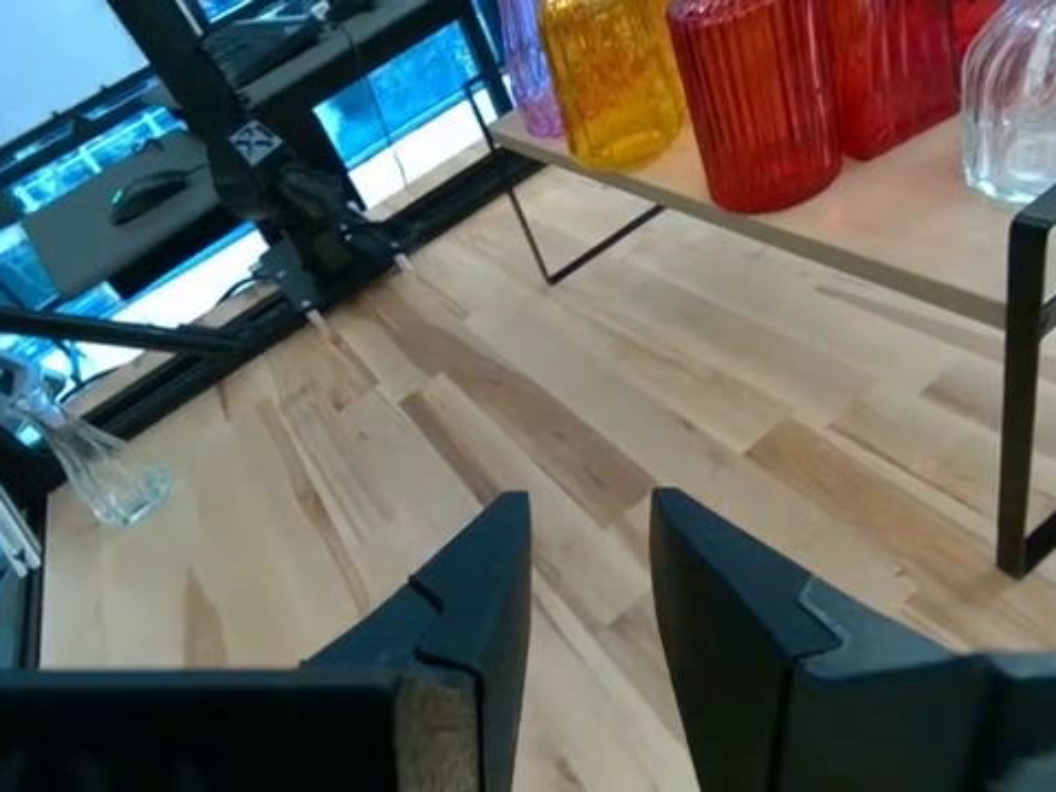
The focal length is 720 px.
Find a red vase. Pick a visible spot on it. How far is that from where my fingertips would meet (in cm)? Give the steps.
Where the fingertips would meet: at (591, 521), depth ≈ 10.9 cm
Red vase: at (746, 42), depth ≈ 27.6 cm
Ahead = object depth - fingertip depth = 27.6 - 10.9 = 16.7 cm
Right of the fingertips ≈ 7.7 cm
Down from the fingertips ≈ -15.7 cm
Total distance = √(ahead² + right² + down²) = √(16.7² + 7.7² + (-15.7)²) = 24.2 cm
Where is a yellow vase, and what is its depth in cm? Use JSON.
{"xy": [601, 34], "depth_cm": 35.8}
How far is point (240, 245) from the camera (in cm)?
98.9
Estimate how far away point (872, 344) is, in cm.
43.7
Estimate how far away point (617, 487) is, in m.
0.432
